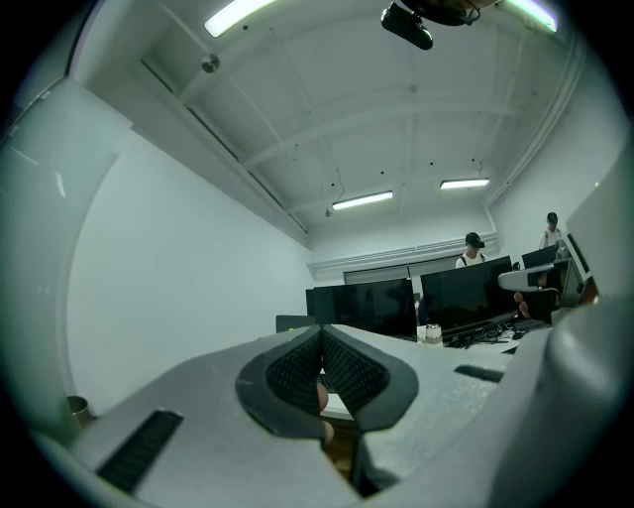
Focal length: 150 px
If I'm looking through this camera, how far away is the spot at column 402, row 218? 3.74 m.
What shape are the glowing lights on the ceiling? Long, thin bars
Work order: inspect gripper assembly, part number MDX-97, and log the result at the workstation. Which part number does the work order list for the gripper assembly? MDX-97
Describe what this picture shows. A fisheye view from a gripper with dark textured jaws shows a white-walled room with dark screens on desks, two people in dark caps in the background, and lit ceiling lights overhead.
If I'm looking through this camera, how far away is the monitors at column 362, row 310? 0.83 m.
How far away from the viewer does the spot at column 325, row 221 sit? 4.53 m.
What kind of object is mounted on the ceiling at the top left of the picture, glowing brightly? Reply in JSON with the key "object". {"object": "light fixture"}
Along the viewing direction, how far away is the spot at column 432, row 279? 0.69 m.
